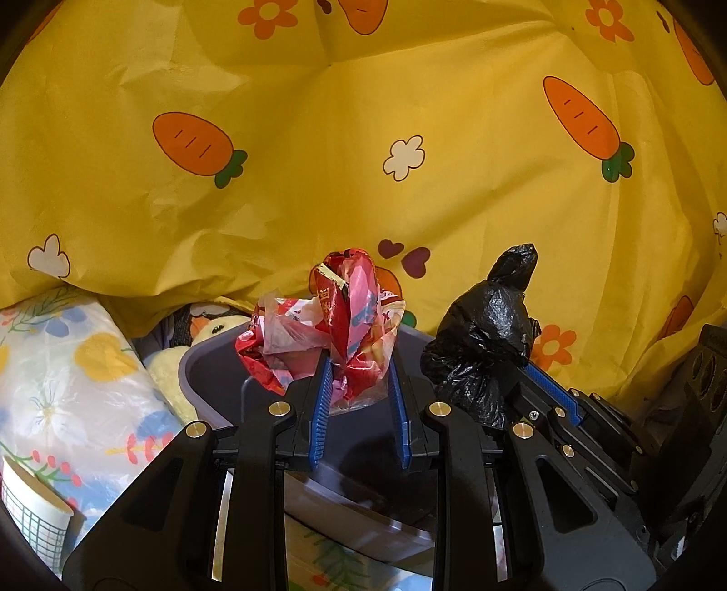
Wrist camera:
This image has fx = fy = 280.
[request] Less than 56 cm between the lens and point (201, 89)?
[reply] yes
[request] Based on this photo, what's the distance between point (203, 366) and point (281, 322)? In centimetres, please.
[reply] ~11.6 cm
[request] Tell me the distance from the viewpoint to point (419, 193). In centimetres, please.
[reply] ~34.3 cm
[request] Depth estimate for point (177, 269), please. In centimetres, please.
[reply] ~36.1 cm
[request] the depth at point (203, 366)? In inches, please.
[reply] ~7.3 in
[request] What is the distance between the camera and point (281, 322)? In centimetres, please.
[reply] ~12.0 cm
